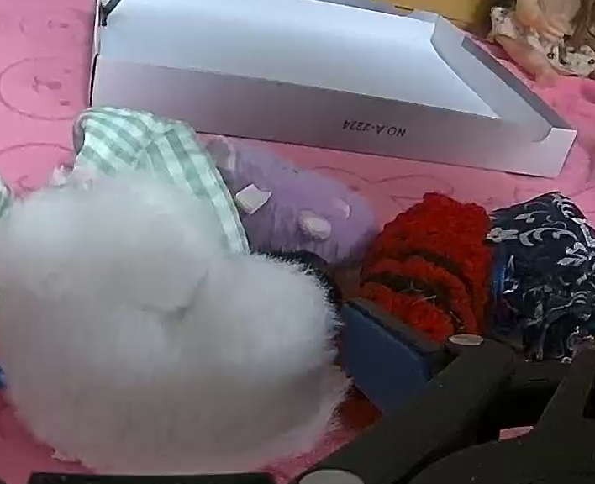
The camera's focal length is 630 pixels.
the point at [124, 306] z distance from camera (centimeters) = 13.1
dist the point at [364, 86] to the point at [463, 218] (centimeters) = 23.0
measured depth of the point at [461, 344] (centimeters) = 10.5
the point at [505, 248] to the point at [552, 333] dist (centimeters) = 4.1
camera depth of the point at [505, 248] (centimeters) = 23.1
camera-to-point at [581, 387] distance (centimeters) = 8.5
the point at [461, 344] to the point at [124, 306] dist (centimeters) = 7.0
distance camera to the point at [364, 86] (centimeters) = 42.5
